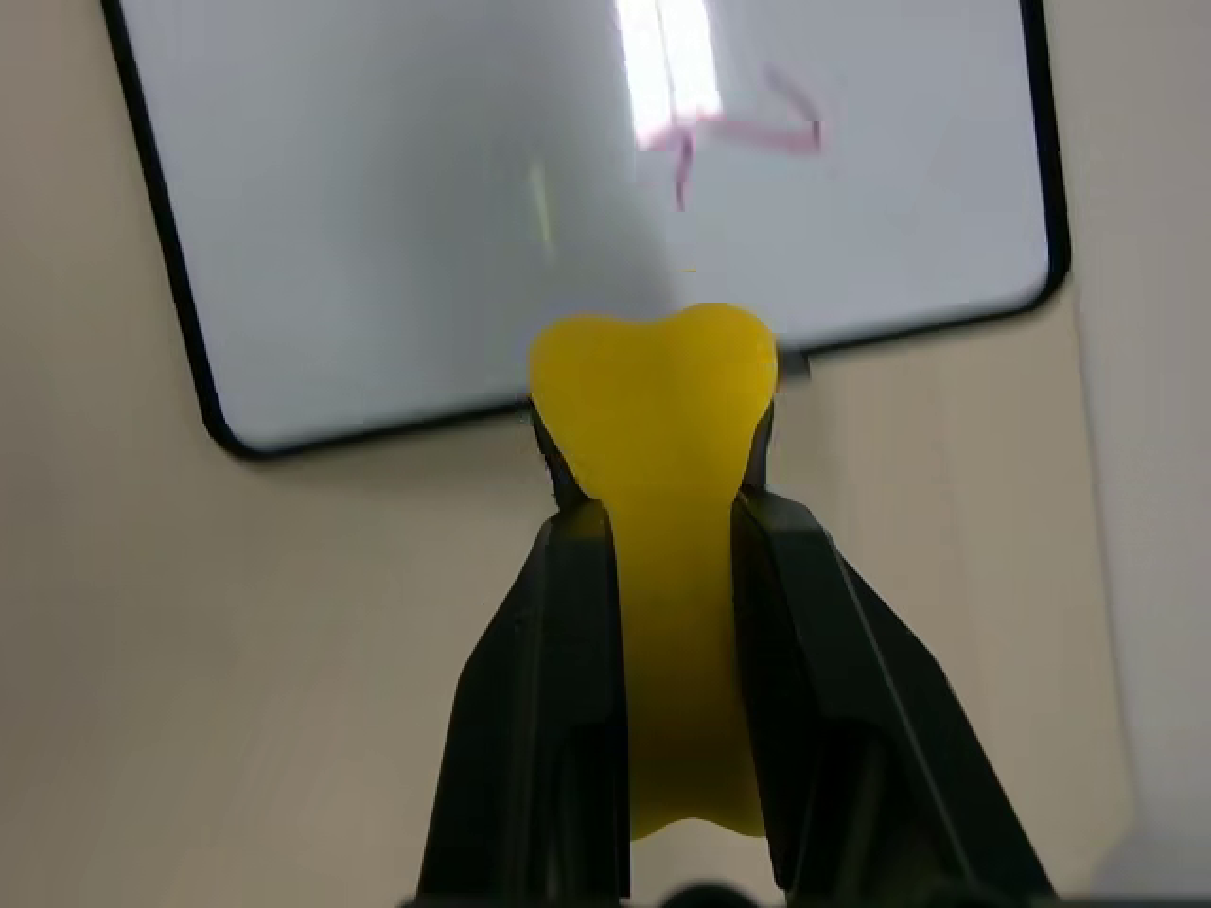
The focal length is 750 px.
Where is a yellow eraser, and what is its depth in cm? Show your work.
Pixel: (659, 424)
Edge pixels: (653, 320), (653, 831)
Apparent span = 831 - 320 = 511 px
Physical span ≈ 6.4 cm
Depth = focal length · physical span / apparent span = 750 · 6.4 / 511 = 9.4 cm
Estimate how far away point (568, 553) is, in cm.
7.5
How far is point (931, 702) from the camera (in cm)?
6.2
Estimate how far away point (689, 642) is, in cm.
8.4
